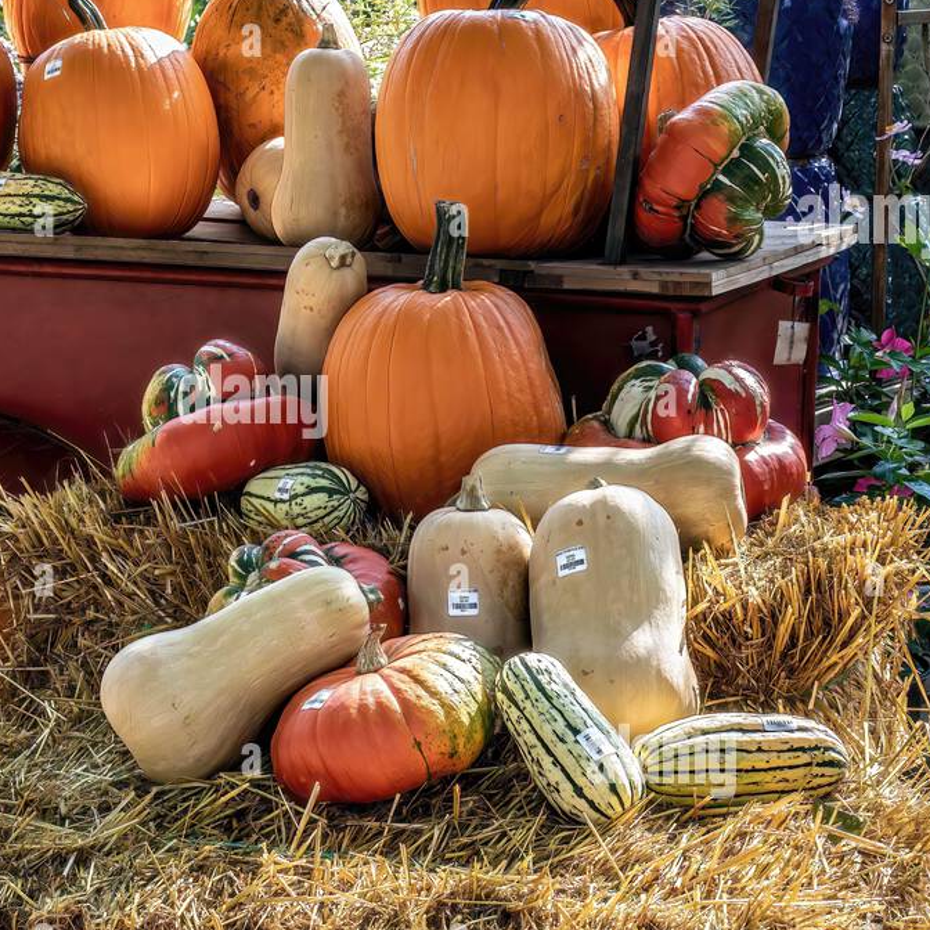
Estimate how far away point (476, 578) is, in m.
2.37
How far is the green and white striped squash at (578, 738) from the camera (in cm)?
200.4
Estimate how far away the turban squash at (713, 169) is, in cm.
281.6
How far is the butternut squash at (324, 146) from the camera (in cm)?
308.8
